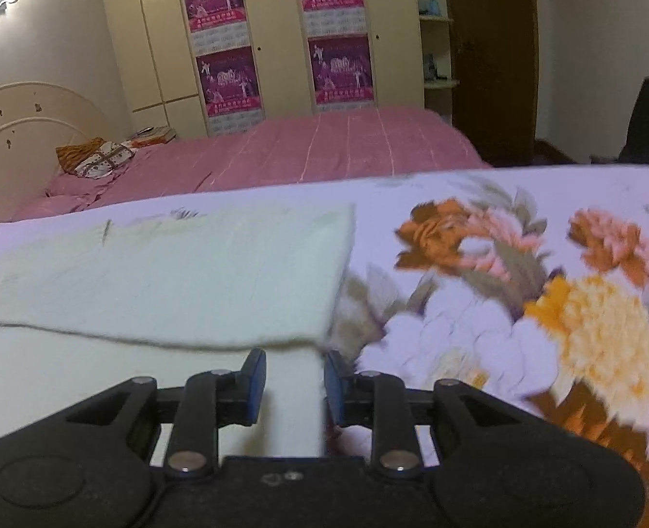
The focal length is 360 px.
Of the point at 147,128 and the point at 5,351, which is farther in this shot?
the point at 147,128

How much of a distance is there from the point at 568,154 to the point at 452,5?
1.481m

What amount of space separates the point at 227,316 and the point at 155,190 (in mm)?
1246

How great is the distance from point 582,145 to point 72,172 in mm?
3367

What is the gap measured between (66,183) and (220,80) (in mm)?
1221

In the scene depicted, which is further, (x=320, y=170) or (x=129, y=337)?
(x=320, y=170)

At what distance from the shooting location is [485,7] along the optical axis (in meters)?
2.082

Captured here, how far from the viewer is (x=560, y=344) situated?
0.179m

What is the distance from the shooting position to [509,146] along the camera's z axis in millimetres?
2674

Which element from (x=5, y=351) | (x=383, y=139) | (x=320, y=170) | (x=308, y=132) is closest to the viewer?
(x=5, y=351)

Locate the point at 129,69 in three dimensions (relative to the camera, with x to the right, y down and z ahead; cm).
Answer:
(-132.3, -137.6, 197.7)

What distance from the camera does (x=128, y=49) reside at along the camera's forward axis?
74.45 inches

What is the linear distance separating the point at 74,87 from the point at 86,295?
6.810 feet

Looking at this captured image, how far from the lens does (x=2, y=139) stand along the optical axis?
103.5 centimetres

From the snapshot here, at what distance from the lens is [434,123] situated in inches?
58.57

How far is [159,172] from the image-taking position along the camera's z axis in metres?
1.472

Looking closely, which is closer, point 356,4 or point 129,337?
point 129,337

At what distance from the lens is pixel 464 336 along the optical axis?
0.646 feet

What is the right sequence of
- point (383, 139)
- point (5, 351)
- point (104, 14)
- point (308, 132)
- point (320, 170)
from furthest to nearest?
point (104, 14)
point (308, 132)
point (383, 139)
point (320, 170)
point (5, 351)

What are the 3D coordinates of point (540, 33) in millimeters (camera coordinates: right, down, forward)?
(1846, -1922, 2150)

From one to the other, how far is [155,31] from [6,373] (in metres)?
2.486

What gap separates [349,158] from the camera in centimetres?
115.5

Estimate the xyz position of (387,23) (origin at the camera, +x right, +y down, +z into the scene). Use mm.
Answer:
(427, -1512, 1895)
